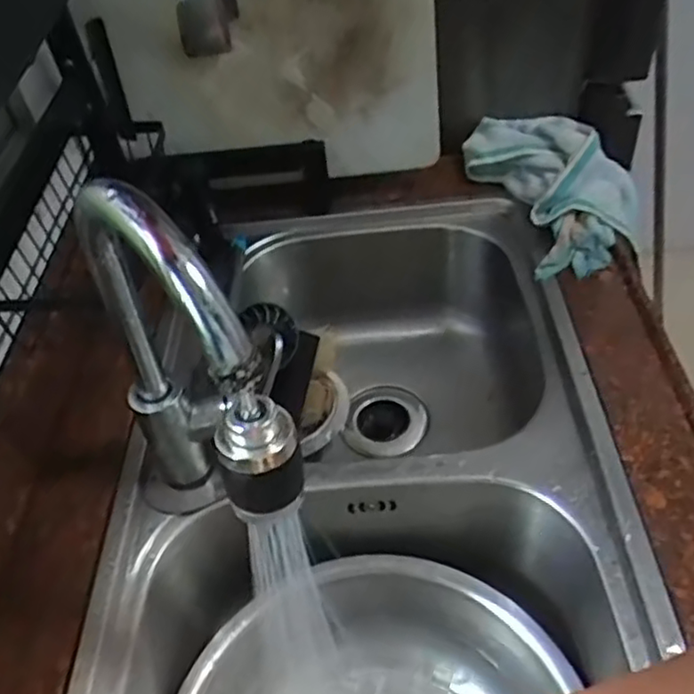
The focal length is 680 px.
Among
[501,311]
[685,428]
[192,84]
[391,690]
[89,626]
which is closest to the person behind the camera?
[89,626]

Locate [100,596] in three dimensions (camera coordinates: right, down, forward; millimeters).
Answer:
(-193, 196, 530)

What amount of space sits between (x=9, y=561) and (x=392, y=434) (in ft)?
1.459

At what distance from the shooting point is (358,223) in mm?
836

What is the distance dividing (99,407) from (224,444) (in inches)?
13.32

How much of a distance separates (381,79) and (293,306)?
0.963 ft

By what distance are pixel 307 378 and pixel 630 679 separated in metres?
0.433

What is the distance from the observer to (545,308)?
692mm

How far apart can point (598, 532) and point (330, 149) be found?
506mm

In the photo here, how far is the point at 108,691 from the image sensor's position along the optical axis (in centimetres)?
49.2

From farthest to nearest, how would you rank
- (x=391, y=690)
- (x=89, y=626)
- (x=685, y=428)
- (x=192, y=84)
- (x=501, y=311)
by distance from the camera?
(x=501, y=311) > (x=192, y=84) > (x=391, y=690) > (x=685, y=428) > (x=89, y=626)

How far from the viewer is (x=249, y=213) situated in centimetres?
81.9

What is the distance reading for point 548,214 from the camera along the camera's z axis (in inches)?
29.83

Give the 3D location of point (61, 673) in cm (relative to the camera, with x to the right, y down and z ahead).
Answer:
(-20.6, 23.6, 48.8)

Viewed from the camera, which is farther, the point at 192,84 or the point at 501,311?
the point at 501,311

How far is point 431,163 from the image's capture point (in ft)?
2.712

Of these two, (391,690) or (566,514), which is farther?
(391,690)

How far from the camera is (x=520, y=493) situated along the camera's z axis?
0.580m

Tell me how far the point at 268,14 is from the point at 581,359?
1.569 ft

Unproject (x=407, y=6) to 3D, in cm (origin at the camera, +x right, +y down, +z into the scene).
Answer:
(6.0, -33.9, 67.3)

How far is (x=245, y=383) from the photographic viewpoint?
32.4cm

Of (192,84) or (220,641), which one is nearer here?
(220,641)

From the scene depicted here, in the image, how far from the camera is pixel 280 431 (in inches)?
13.70
